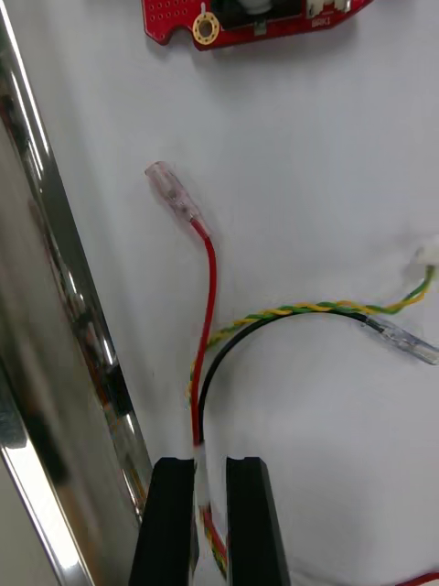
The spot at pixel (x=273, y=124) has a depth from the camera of 0.089 m.
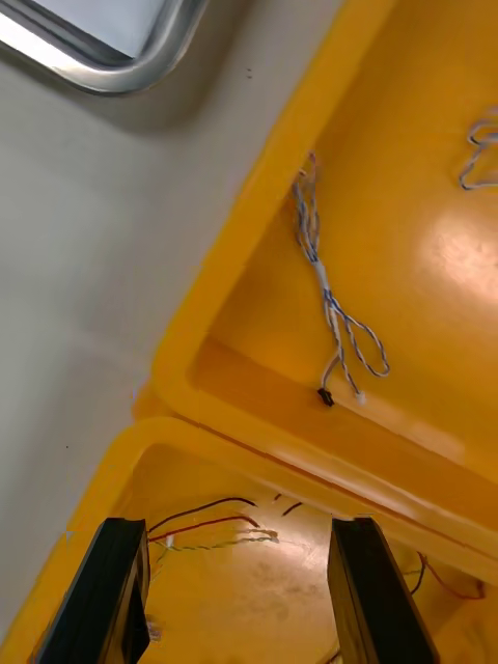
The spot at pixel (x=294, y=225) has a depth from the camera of 0.230 m.
